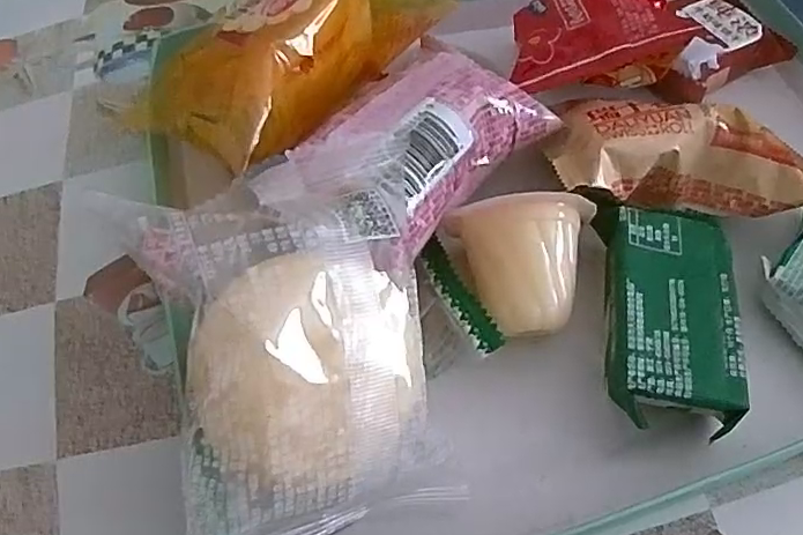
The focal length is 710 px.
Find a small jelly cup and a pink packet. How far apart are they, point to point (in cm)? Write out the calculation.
Small jelly cup: at (527, 262), depth ≈ 20.4 cm
Pink packet: at (421, 140), depth ≈ 19.9 cm
Gap in the image plane ≈ 4.7 cm
Depth gap = 20.4 - 19.9 = 0.5 cm
Total distance = sqrt(gap in the image plane^2 + depth gap^2) = sqrt(4.7^2 + 0.5^2) = 4.7 cm
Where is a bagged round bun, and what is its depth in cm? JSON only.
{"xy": [307, 381], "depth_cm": 15.2}
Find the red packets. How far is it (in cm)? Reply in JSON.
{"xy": [623, 32], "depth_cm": 22.3}
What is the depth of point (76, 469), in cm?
20.9
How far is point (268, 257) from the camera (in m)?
0.16
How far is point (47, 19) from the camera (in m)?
0.32
